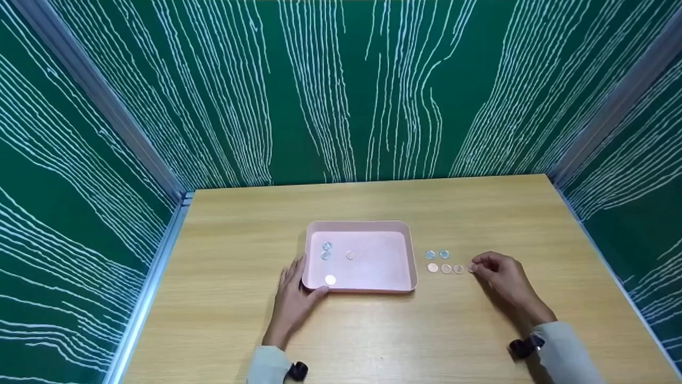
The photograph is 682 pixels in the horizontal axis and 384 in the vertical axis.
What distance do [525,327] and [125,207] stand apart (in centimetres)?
98.3

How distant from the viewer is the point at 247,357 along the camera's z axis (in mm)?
591

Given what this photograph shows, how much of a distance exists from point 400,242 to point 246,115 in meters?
0.513

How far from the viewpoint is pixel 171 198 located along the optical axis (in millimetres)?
921

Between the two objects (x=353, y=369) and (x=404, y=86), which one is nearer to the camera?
(x=353, y=369)

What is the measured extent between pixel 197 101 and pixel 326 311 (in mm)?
584

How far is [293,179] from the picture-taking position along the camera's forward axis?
0.909m

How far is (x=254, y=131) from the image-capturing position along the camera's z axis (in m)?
0.751

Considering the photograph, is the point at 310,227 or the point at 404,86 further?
the point at 310,227

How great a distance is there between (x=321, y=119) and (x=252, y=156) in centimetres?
24.2

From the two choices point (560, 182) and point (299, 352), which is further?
point (560, 182)

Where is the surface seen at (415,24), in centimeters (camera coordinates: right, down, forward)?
(16.8, -32.7, 54.1)

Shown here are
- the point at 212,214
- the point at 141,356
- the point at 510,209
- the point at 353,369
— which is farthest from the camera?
the point at 212,214

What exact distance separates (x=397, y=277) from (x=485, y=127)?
1.484ft

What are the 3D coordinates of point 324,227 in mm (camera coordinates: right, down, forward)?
(-8, 90, 766)

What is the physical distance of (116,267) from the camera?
684mm

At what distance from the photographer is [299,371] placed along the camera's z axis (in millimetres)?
556

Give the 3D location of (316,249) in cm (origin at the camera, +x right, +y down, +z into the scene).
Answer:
(-3.1, 14.6, 74.9)

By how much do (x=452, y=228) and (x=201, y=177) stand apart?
2.487ft

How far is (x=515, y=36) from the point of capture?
0.560 metres

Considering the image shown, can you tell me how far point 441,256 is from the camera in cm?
71.4

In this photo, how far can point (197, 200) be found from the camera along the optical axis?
896 millimetres

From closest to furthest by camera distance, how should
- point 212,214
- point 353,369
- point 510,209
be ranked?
point 353,369 < point 510,209 < point 212,214
